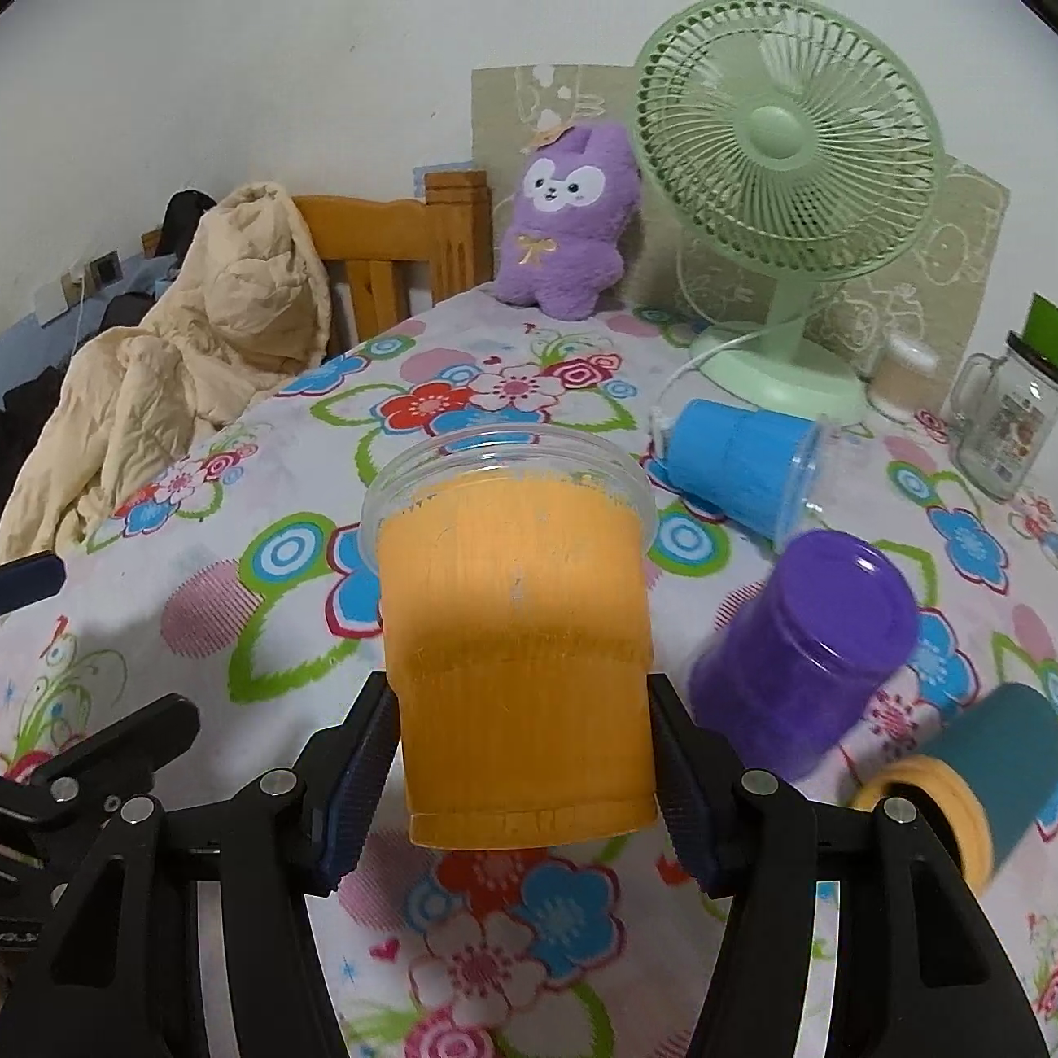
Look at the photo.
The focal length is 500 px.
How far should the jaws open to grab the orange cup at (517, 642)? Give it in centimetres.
5.6 centimetres or so.
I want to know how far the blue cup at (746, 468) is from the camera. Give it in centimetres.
That's 22.0 centimetres.
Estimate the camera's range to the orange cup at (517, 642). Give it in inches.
It's about 3.5 inches away.
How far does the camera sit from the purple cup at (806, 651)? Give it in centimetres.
It's roughly 11.8 centimetres from the lens.
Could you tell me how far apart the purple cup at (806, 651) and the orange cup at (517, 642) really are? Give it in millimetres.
Straight line: 85 millimetres.
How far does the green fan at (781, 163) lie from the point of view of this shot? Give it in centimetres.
19.9 centimetres, roughly.
